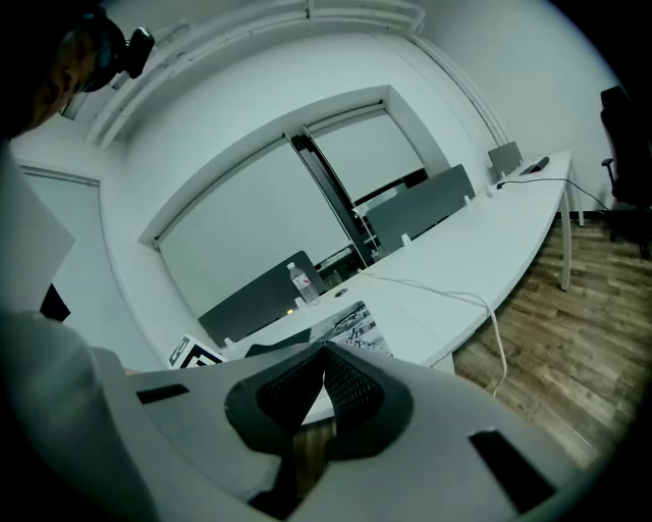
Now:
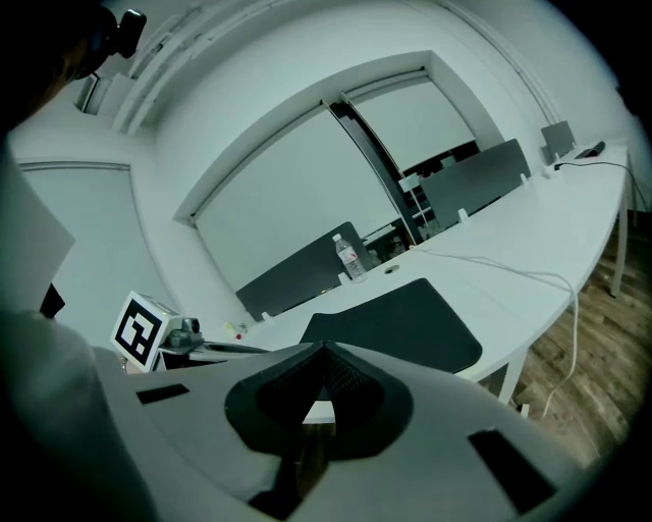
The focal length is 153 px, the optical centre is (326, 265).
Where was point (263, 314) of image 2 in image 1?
[225, 340]
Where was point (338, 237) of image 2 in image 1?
[292, 265]
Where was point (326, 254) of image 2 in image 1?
[283, 280]
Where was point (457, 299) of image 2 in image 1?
[385, 319]
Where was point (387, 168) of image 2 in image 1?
[340, 198]
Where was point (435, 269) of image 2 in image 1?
[373, 292]
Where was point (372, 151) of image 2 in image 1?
[327, 183]
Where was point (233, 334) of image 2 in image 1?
hidden
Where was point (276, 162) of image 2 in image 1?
[238, 191]
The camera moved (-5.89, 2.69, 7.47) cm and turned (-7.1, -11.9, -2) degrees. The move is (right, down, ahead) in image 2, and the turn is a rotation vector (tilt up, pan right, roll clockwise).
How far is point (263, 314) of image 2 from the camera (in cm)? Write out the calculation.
In image 1: (225, 340)
Lens distortion: too large to triangulate
Depth ≈ 86.9 cm
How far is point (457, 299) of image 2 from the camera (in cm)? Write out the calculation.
In image 1: (385, 319)
Lens distortion: too large to triangulate
Depth ≈ 25.9 cm
